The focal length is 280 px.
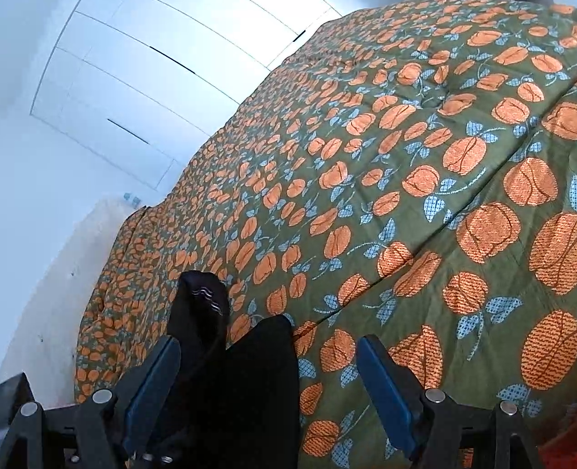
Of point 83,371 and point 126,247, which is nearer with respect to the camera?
point 83,371

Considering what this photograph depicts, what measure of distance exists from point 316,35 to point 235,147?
0.881 m

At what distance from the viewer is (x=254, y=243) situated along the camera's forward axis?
45.3cm

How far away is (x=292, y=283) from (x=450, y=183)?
19.0 cm

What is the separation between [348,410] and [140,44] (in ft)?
8.690

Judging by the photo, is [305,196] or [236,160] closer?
[305,196]

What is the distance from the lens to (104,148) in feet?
7.289

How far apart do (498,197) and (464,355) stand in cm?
11.3

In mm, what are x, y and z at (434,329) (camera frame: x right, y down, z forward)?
(86, 52, 141)

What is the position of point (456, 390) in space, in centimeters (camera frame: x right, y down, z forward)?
(8.7, 7.5, 10.6)

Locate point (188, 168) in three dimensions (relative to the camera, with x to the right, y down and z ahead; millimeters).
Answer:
(-620, -429, 1651)

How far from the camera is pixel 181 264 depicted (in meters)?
0.759

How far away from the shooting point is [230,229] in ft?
1.844

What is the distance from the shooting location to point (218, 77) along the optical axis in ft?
6.671

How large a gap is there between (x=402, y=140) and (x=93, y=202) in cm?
238.6

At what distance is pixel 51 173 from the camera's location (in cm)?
176.1

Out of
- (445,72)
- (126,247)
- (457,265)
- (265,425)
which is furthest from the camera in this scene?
(126,247)

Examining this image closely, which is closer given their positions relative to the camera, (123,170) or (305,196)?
(305,196)

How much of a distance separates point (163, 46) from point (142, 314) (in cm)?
213.6

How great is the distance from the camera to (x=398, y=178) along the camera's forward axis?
0.840 feet

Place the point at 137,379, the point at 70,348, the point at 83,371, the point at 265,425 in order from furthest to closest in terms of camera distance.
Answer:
the point at 70,348 → the point at 83,371 → the point at 265,425 → the point at 137,379

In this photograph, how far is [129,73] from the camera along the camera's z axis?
1846mm

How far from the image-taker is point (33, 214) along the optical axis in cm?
143.9
